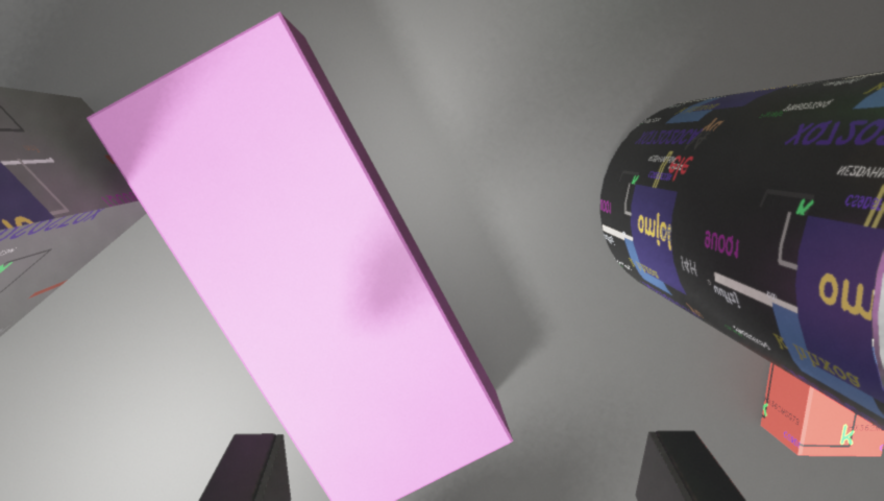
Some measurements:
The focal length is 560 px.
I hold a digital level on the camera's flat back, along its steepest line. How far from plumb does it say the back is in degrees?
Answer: 79 degrees
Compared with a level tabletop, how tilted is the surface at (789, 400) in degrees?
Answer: 90 degrees
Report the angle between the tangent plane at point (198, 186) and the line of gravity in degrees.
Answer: 90 degrees
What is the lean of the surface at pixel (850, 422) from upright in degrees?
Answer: 90 degrees
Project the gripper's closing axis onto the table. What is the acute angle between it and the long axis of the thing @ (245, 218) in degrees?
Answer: 62 degrees
